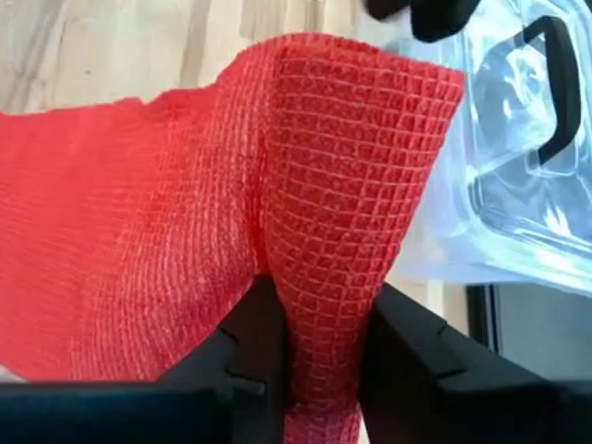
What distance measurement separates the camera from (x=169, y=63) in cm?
34.5

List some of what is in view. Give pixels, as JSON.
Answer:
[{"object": "clear plastic lidded box", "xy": [548, 149]}]

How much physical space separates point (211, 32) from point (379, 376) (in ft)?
1.18

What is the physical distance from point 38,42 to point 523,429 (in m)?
0.35

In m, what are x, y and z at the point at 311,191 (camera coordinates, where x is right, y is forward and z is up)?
(0.002, 0.076, 0.005)

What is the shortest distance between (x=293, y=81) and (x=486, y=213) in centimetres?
21.1

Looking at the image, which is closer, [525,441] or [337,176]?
[525,441]

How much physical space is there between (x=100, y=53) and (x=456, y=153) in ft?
0.84

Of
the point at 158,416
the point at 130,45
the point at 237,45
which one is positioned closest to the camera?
the point at 158,416

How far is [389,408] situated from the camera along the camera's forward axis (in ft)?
0.25

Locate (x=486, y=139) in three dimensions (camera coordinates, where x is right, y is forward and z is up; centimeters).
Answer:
(11.5, 27.8, 5.0)

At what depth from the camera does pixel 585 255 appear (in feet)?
1.02

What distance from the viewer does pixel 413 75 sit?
0.228 ft

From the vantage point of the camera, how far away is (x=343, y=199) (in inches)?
2.96

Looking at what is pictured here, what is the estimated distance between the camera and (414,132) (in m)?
0.07

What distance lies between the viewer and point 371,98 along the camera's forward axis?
2.78 inches

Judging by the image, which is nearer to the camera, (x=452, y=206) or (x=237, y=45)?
(x=452, y=206)

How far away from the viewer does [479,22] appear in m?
0.31
